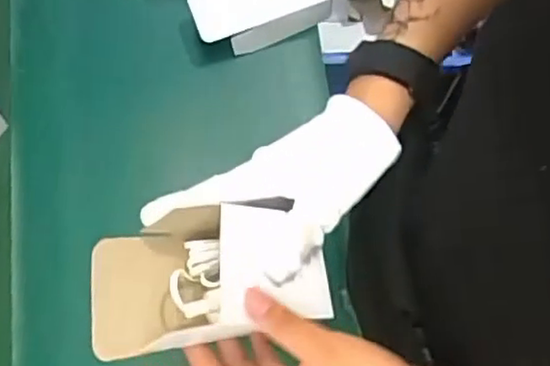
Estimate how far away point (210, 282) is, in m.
0.33
